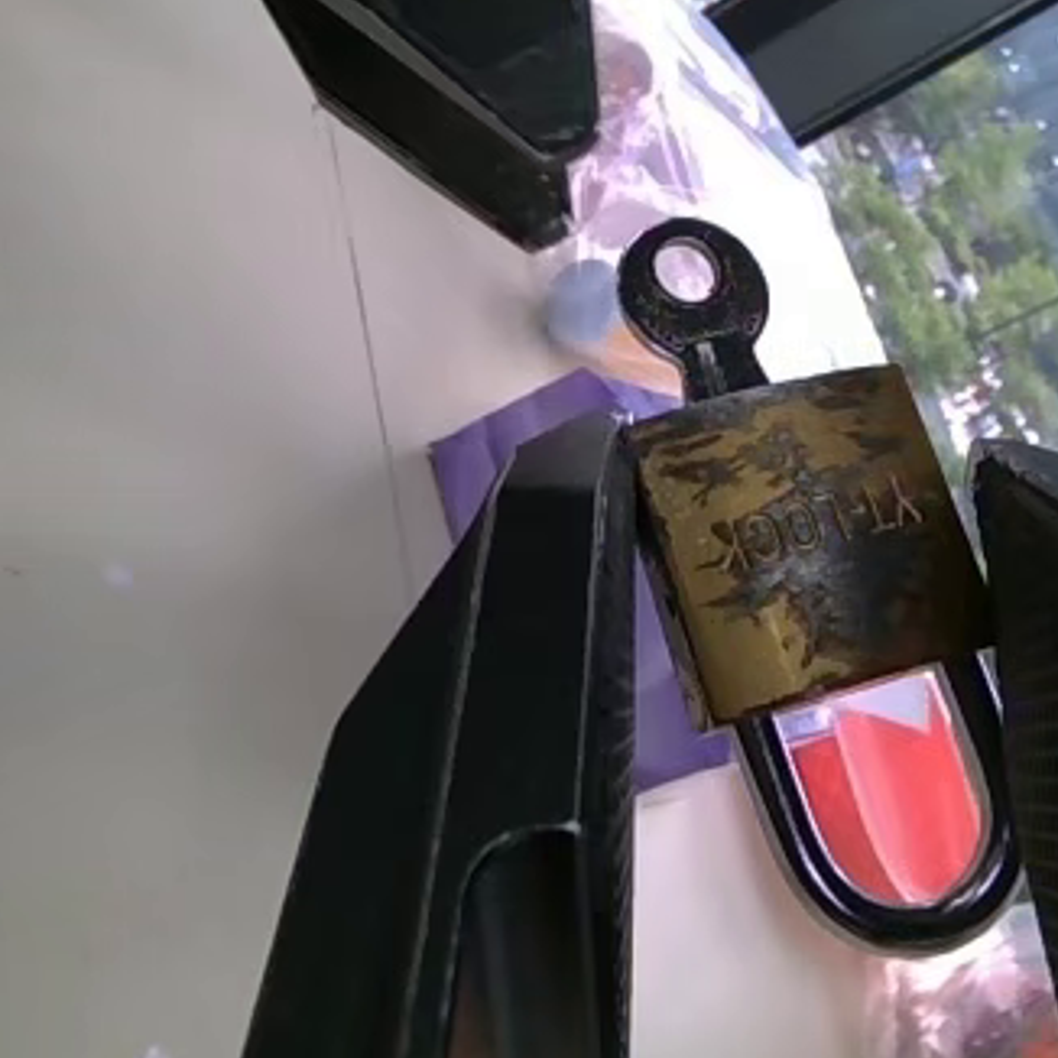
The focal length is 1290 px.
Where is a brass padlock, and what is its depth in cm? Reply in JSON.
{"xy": [806, 537], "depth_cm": 9.8}
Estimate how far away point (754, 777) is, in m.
0.10
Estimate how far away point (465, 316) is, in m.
0.41
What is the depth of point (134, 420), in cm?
25.5
